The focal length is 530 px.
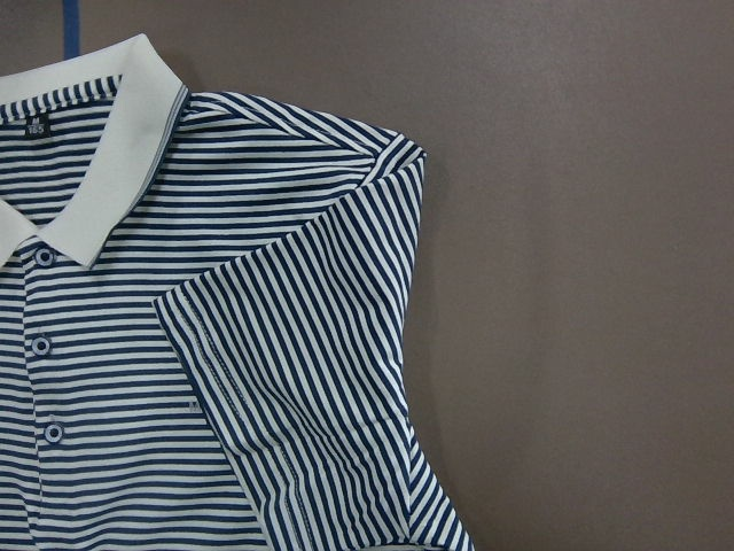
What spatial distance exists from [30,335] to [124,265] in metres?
0.065

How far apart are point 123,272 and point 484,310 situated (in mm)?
200

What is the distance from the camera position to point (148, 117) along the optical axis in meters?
0.289

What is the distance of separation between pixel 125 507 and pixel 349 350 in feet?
0.503

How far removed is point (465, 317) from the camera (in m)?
0.280

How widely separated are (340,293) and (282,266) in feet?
0.114

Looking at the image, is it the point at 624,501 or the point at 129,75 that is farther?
the point at 129,75

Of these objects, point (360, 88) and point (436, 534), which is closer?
point (436, 534)

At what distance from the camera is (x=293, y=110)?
29.0 centimetres

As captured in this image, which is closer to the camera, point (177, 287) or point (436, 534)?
point (436, 534)

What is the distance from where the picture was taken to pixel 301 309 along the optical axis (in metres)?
0.286

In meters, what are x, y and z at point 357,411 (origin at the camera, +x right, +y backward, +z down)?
(-0.006, -0.273, 0.071)

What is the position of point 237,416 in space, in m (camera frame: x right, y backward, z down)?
(-0.070, -0.283, 0.076)

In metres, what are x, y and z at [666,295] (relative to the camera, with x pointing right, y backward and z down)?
(0.152, -0.269, 0.011)

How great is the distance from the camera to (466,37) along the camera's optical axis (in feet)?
0.934

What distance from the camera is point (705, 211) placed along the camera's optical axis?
0.269 metres

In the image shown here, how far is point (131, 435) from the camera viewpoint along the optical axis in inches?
11.41

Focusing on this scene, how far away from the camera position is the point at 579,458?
0.889 ft

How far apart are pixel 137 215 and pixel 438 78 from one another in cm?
18.3

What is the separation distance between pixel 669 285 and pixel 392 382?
0.149 m

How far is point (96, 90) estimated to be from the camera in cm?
29.5
